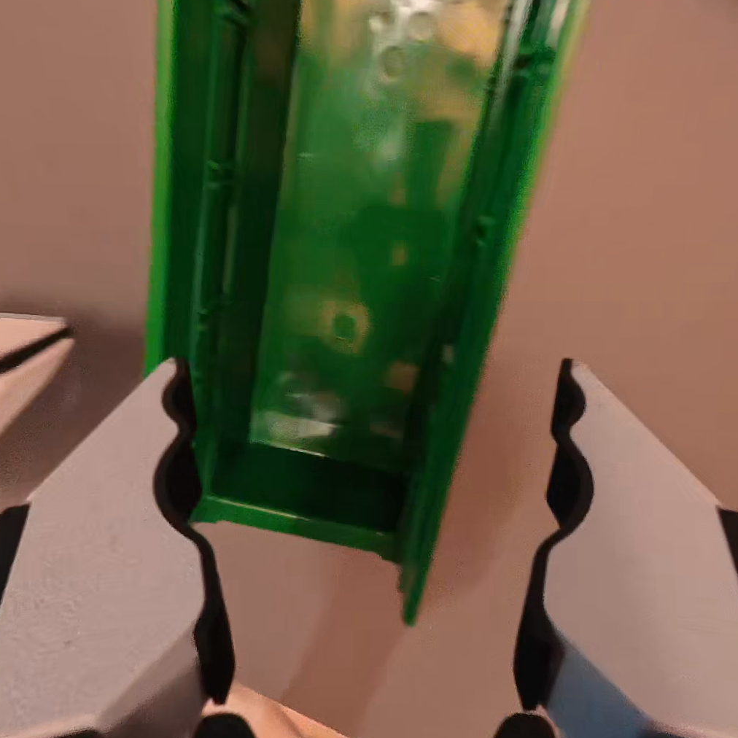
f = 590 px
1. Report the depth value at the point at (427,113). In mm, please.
228 mm.
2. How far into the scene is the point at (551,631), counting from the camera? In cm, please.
6.8 cm.
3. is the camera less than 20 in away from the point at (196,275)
Yes.
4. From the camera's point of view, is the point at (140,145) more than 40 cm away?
No.
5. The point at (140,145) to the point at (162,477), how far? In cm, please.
26.9 cm.
